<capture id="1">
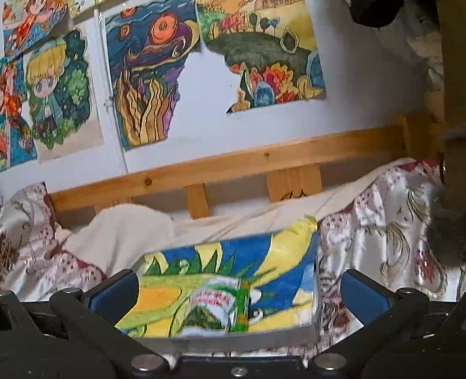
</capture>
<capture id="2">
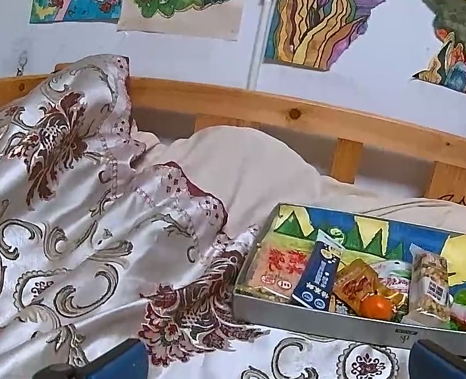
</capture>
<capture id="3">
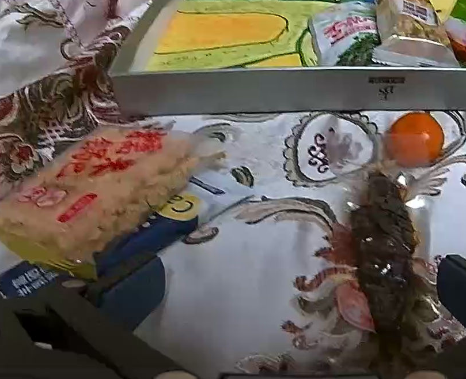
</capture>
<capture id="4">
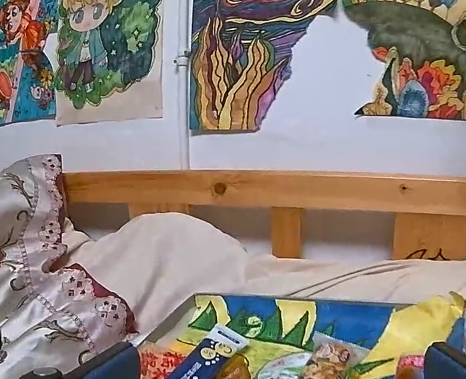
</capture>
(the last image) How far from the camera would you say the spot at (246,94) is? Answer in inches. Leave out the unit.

29.1

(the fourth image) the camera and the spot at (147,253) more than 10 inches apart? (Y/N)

Y.

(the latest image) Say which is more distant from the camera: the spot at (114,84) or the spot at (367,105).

spot at (114,84)

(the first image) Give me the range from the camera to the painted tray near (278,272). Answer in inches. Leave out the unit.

19.1

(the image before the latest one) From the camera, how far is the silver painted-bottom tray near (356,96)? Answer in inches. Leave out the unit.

10.4

